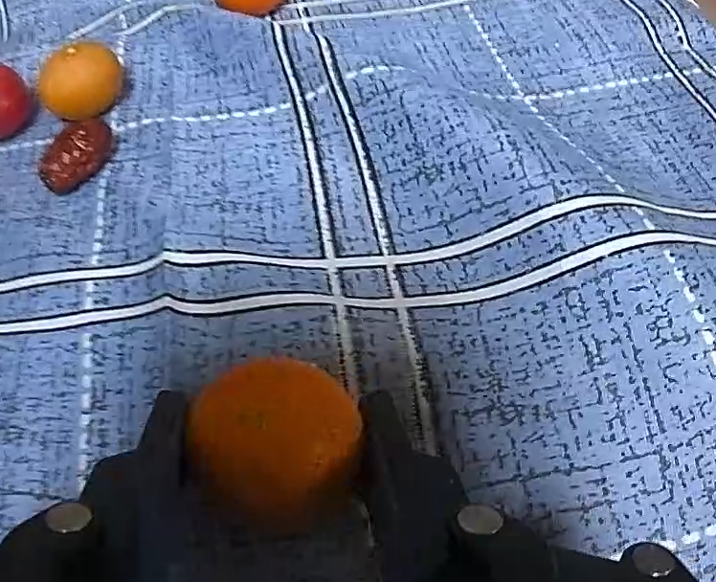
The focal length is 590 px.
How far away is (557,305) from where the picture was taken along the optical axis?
0.461ft

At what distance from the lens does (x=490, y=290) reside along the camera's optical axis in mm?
150

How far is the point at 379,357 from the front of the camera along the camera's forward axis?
0.140m

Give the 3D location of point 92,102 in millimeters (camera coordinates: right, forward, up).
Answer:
(-96, 192, 69)

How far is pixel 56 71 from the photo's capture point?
0.184 m

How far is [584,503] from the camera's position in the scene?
0.115m

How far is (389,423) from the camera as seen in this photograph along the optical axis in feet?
0.349

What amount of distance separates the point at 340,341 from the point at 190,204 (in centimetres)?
6.7

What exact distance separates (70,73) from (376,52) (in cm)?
11.6

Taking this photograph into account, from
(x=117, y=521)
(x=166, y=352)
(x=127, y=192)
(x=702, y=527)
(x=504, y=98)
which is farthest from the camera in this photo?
(x=504, y=98)

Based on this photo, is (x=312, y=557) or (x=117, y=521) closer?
(x=117, y=521)

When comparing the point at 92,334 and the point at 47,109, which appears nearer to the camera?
the point at 92,334

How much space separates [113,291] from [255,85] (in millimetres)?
97

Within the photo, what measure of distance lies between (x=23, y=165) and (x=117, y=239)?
6.5 cm

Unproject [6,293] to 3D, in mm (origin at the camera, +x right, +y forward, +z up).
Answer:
(-104, 153, -2)

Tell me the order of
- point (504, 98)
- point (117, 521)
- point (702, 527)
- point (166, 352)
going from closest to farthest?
point (117, 521) < point (702, 527) < point (166, 352) < point (504, 98)

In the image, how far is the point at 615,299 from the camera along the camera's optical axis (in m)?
0.134

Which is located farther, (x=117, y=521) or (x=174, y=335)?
(x=174, y=335)

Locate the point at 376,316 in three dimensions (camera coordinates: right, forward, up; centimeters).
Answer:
(0.5, 14.7, -0.6)

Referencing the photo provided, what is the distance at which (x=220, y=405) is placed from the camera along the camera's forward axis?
4.11 inches

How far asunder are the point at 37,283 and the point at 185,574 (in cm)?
9.6

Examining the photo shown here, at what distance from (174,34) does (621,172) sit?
7.22 inches

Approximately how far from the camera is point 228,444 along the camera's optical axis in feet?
0.329
